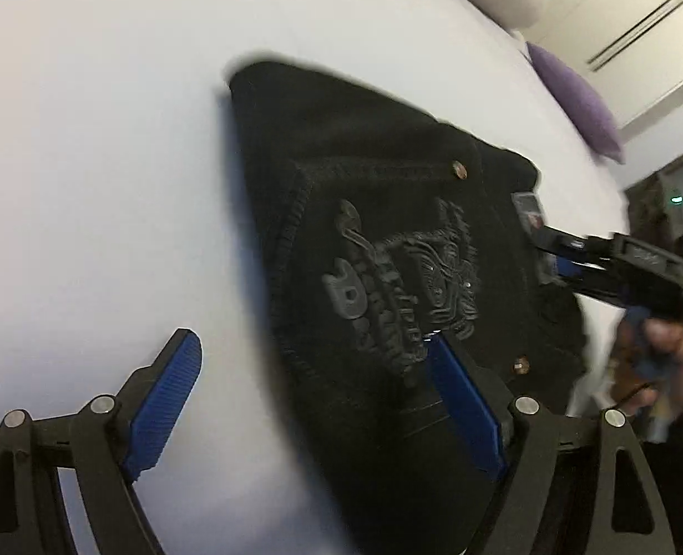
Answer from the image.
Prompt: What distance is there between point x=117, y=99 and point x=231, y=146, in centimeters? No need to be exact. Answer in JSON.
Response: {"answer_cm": 6}

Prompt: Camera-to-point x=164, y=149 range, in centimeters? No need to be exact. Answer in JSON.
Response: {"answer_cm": 12}

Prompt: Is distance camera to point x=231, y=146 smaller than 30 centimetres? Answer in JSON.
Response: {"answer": true}

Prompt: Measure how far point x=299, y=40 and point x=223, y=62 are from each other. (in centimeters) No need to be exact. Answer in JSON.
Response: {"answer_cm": 7}

